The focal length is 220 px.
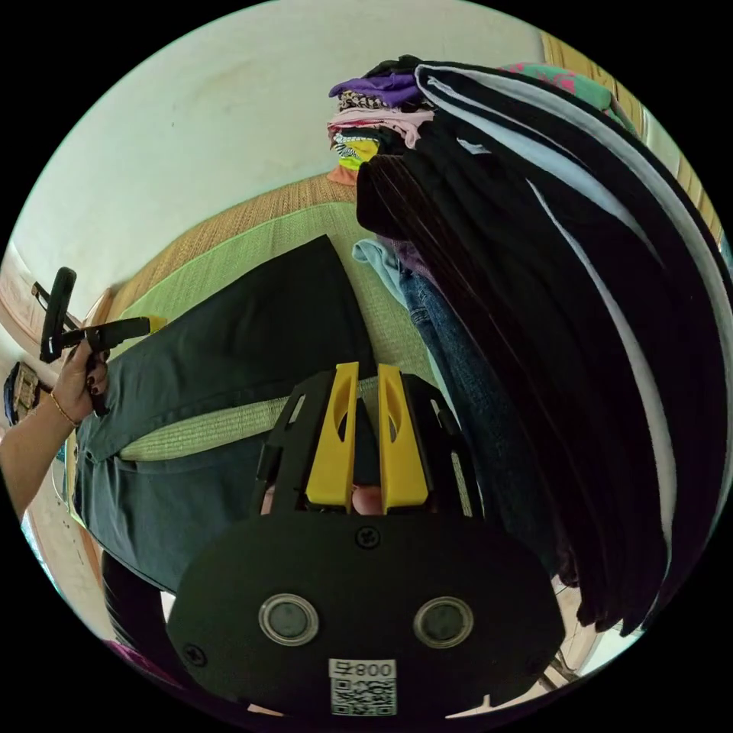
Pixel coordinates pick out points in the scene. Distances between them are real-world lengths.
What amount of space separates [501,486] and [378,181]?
280mm

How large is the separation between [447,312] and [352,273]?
0.223 metres

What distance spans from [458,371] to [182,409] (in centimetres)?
42.6

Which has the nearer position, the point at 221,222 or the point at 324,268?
the point at 324,268

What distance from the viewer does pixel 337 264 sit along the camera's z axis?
1.176 feet

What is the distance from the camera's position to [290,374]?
0.947 ft

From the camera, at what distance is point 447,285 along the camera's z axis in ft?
0.510

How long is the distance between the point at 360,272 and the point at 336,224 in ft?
0.624

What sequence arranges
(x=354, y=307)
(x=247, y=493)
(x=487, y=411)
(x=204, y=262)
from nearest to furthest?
(x=487, y=411) → (x=247, y=493) → (x=354, y=307) → (x=204, y=262)

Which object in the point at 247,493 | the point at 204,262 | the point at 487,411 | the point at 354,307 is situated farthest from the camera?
the point at 204,262

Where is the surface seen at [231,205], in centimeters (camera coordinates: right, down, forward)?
(-53.3, -64.9, 56.8)

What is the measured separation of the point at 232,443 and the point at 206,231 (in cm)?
76.8

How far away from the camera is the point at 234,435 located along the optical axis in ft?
0.875

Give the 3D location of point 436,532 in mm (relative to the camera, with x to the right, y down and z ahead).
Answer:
(17, 41, 45)

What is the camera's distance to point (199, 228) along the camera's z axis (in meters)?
0.559

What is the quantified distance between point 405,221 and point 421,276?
7.0 cm

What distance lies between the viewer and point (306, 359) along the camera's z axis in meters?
0.294

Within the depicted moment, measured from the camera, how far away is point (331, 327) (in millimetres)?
309

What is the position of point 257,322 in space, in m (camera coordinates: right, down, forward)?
(-0.191, -0.087, 0.331)

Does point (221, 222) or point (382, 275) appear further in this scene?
point (221, 222)

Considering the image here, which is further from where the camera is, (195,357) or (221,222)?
(221,222)

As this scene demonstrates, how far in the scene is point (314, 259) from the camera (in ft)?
1.223

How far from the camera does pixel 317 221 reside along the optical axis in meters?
0.433
